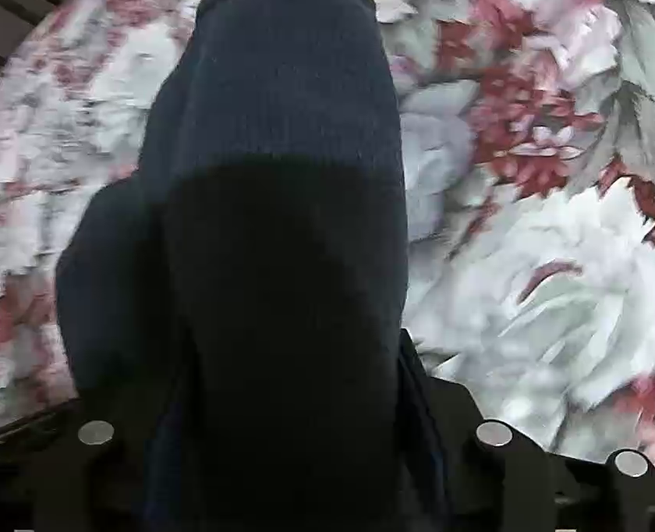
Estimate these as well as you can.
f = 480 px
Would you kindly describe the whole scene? A dark, soft fabric item fills the middle of the view, with its lower part in deep shadow. Behind it is a surface with a floral print of large white blooms, smaller red flowers and greyish-green leaves. Black gripper parts with round silver-coloured fasteners are visible along the bottom edge.
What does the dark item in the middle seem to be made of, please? Soft knitted or woven fabric
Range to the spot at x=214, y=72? 10 cm
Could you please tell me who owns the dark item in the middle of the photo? I'm sorry, but the photo doesn't show who owns it.
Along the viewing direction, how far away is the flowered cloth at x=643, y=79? 13 cm
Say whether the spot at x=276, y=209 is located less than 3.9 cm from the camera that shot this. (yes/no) no
